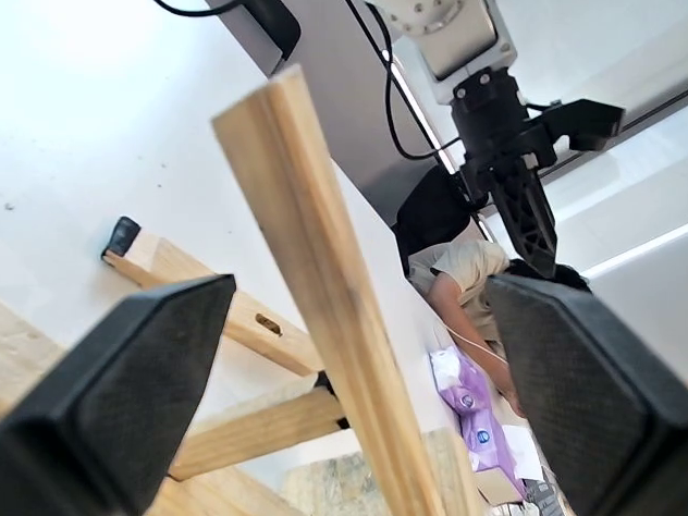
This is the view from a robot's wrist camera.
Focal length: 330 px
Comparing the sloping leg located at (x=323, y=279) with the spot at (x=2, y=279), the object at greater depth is the spot at (x=2, y=279).
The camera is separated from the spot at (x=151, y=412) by 6 cm.
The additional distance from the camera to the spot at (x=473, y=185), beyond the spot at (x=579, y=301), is 20 cm.
